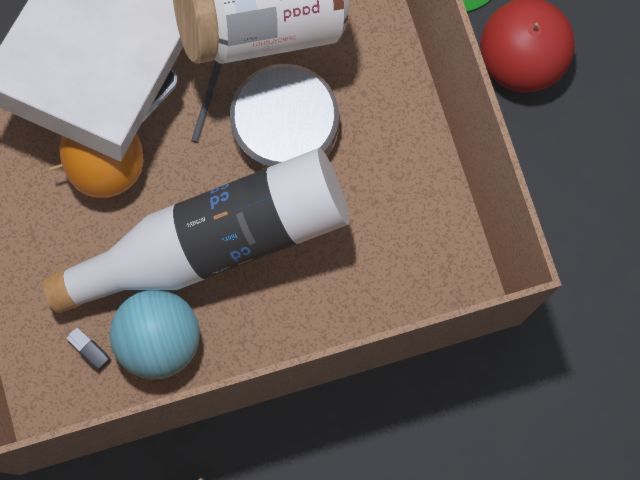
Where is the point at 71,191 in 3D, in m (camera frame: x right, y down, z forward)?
(-0.197, -0.038, 0.997)

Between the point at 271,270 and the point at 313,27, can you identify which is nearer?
the point at 313,27

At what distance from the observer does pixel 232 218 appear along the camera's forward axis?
2.945ft

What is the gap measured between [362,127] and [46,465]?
35.9cm

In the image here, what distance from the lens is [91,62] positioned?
919mm

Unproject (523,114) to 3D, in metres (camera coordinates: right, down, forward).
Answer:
(0.164, -0.101, 1.014)

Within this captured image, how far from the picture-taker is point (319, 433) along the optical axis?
960 mm

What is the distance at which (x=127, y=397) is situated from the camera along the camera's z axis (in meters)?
0.96

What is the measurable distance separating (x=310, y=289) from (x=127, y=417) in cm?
22.5

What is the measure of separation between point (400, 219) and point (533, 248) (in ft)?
0.57

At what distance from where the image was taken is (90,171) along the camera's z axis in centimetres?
93.9

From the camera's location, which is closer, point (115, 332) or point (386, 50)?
point (115, 332)

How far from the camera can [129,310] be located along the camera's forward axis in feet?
3.01

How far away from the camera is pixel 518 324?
976 millimetres

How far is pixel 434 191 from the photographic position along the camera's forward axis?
3.273 ft

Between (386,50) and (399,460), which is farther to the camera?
(386,50)

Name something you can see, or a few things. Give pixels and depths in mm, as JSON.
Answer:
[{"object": "ball", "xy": [154, 334], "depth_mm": 907}, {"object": "bottle", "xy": [212, 233], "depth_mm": 901}]

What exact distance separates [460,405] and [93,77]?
37.0cm
